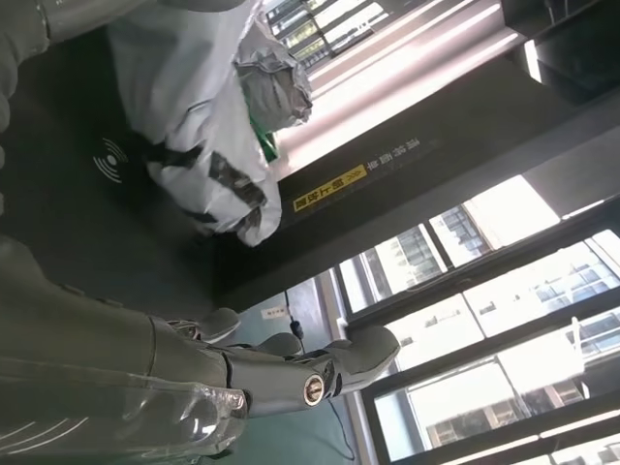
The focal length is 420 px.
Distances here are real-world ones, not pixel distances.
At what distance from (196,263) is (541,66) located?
1.400 feet

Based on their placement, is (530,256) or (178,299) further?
(530,256)

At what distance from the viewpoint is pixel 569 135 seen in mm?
408

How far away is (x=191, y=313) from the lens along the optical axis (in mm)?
421

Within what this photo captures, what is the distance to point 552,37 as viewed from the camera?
1.497 feet

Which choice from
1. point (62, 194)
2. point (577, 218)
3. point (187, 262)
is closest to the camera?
point (62, 194)

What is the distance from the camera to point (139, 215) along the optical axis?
0.417 metres

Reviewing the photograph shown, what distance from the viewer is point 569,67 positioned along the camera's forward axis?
1.399 feet

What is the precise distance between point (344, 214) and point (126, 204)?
0.753ft

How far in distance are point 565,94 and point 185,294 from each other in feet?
1.389

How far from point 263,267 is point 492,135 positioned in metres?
0.279

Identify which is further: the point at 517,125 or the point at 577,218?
the point at 577,218

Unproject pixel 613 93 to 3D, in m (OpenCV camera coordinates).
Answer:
(0.275, -0.126, 0.392)

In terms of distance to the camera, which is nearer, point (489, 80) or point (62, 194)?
point (62, 194)

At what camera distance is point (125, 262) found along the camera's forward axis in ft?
1.187

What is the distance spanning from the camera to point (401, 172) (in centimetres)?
45.7

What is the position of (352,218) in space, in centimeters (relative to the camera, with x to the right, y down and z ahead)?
(4.5, -1.5, 46.2)

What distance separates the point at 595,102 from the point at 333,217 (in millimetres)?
268

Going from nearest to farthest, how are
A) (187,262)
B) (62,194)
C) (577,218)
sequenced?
(62,194) < (187,262) < (577,218)

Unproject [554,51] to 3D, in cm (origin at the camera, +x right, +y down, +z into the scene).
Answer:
(25.3, -18.7, 44.5)

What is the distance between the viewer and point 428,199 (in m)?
0.435

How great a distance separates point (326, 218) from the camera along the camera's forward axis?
1.567 feet

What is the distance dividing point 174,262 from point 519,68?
0.421 metres
